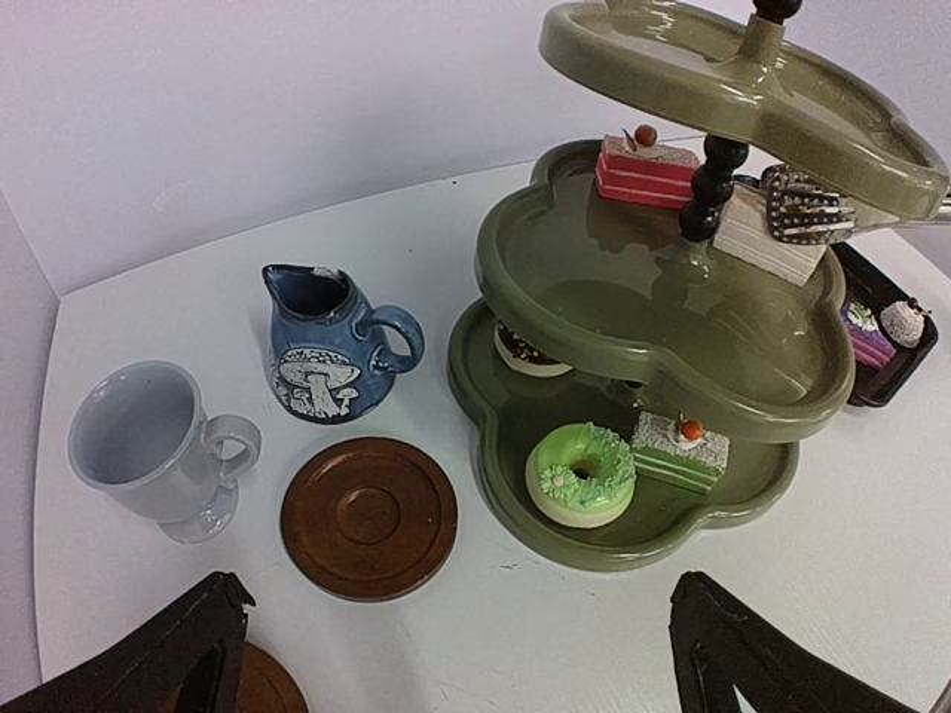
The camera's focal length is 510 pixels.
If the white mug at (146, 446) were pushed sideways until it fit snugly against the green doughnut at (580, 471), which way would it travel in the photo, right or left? right
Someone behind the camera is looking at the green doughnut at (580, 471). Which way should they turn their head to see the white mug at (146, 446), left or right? left
